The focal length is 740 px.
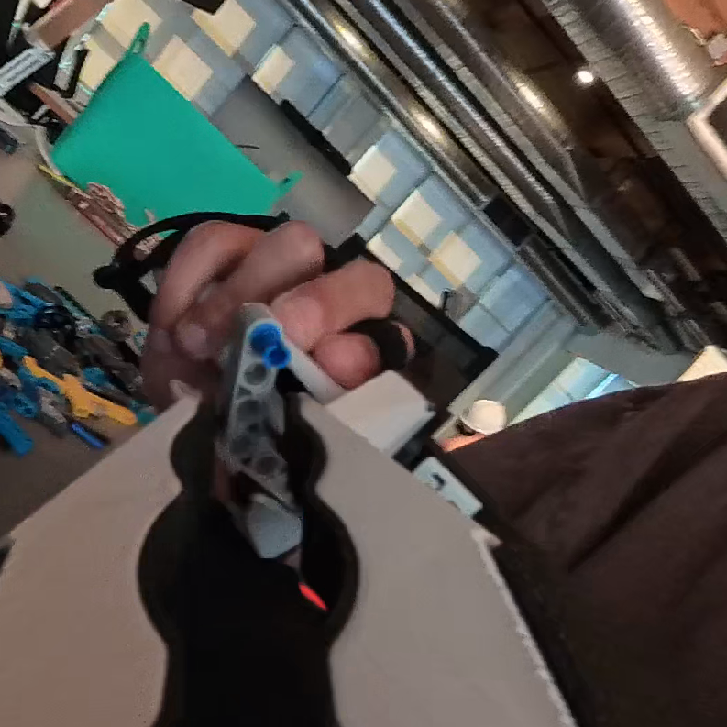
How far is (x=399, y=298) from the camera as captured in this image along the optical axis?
1.637 metres

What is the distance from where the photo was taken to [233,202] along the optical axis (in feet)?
4.908

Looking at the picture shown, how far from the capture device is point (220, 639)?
31.0 centimetres

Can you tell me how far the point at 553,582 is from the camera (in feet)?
0.294
